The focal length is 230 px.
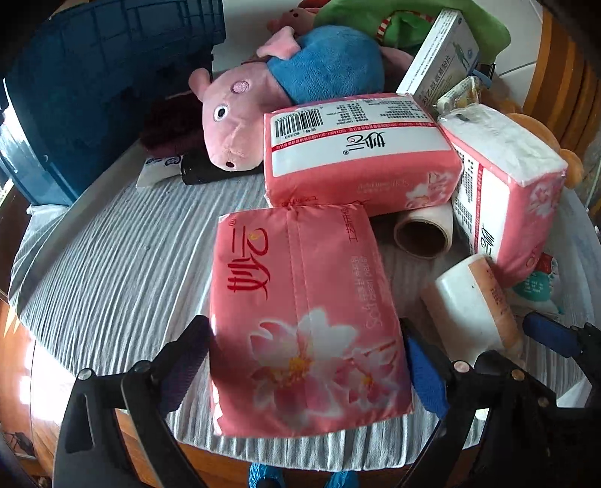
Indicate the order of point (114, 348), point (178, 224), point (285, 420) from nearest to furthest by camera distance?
point (285, 420)
point (114, 348)
point (178, 224)

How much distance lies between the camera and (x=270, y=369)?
84mm

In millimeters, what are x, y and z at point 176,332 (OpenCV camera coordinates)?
(-88, 56, 140)

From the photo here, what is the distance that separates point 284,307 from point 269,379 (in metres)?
0.032

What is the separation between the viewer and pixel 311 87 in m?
0.146

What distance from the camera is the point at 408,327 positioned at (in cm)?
9.4

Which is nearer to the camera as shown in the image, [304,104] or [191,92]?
[304,104]

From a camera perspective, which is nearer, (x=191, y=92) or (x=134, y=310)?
(x=134, y=310)

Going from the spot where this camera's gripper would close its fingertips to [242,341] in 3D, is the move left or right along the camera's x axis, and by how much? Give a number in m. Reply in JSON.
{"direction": "left", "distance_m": 0.024}

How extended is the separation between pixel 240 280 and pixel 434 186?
12.3cm

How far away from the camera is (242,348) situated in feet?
0.294

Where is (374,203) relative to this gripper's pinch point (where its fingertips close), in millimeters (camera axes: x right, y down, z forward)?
(45, -65, 2)

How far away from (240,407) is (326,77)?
21.2cm

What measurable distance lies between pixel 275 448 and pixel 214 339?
8.1 cm

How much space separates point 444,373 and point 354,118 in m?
0.139

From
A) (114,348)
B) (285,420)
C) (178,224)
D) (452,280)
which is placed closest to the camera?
(285,420)

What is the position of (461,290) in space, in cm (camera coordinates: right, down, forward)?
(8.7, 2.0, 10.1)

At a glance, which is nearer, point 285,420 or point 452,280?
point 285,420

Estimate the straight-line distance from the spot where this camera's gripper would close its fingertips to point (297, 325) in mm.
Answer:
39

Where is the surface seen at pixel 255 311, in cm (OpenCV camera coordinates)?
(-1.9, 2.5, 9.6)

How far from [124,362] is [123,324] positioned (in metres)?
0.032

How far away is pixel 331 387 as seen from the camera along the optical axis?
7.9 centimetres

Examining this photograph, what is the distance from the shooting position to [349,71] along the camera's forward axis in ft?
0.440

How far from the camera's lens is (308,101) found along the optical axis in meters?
0.155

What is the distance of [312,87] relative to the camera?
146 mm

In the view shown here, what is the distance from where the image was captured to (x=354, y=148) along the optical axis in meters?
0.113

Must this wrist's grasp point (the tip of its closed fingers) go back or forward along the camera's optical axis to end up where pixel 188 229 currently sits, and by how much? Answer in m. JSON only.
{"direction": "forward", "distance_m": 0.060}
